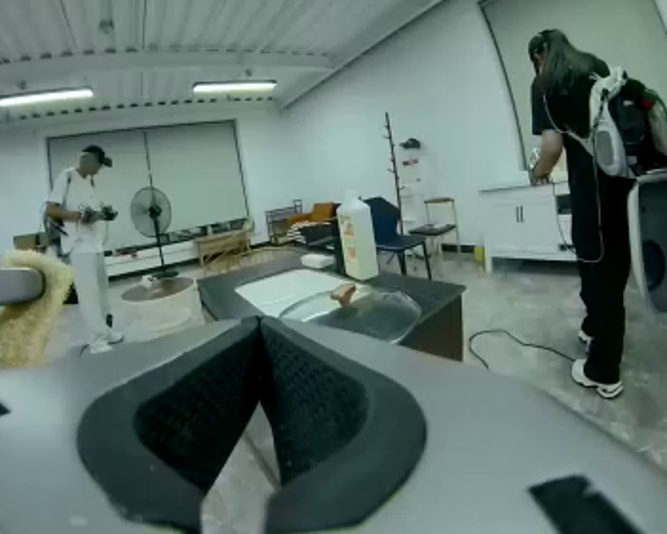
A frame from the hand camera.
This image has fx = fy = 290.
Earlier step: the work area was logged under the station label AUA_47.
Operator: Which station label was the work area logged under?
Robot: AUA_47
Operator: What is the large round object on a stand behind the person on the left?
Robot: It is a standing fan.
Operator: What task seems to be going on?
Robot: Cleaning or washing cookware
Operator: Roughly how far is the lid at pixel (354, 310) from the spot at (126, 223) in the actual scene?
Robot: 4.8 metres
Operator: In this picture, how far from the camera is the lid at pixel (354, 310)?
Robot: 0.7 metres
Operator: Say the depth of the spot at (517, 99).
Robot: 2.4 metres
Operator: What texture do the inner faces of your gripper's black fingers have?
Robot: Bumpy, grid-like texture
